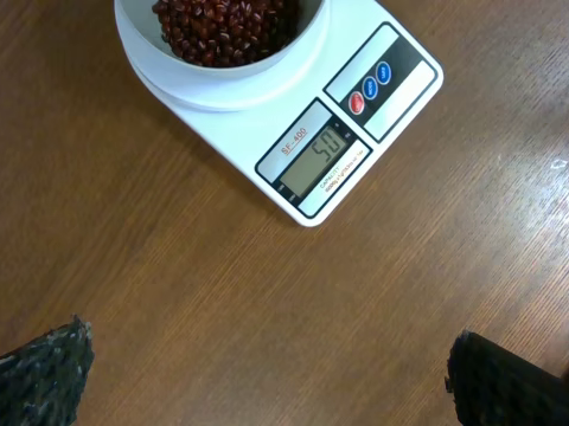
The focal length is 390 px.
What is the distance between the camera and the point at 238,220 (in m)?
0.289

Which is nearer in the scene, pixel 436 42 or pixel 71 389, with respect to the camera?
pixel 71 389

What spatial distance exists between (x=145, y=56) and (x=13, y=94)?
0.125 meters

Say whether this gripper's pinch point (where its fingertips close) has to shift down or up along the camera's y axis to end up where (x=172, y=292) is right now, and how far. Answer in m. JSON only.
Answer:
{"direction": "down", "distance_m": 0.026}

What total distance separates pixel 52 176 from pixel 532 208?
1.200 feet

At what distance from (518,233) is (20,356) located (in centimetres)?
31.9

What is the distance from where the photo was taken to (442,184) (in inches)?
11.55

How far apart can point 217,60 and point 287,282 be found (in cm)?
16.2

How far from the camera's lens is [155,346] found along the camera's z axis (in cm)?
28.5

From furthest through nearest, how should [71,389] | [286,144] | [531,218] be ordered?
1. [531,218]
2. [286,144]
3. [71,389]

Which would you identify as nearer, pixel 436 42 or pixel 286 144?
pixel 286 144

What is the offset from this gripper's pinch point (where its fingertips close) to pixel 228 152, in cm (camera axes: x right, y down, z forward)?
(-3.6, -7.6, 17.1)

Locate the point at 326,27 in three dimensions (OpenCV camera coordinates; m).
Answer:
(0.029, -0.129, 0.267)

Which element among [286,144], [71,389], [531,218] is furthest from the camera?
[531,218]

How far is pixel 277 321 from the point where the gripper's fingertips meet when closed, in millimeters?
199

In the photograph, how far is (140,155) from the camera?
11.34 inches

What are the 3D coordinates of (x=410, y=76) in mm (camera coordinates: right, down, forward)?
(90, -98, 277)

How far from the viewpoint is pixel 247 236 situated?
0.948ft

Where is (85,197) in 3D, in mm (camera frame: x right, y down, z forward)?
(-150, -12, 286)

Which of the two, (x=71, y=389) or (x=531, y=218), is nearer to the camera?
(x=71, y=389)

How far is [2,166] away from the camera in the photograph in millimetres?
286

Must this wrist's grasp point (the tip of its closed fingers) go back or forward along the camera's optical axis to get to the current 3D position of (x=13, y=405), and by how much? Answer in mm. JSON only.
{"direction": "back", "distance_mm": 28}

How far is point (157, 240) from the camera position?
28.7 cm

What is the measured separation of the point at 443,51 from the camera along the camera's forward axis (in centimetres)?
29.5

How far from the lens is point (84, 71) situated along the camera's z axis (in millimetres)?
289

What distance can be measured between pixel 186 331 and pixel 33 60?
23.7cm

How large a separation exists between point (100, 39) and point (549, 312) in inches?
15.79
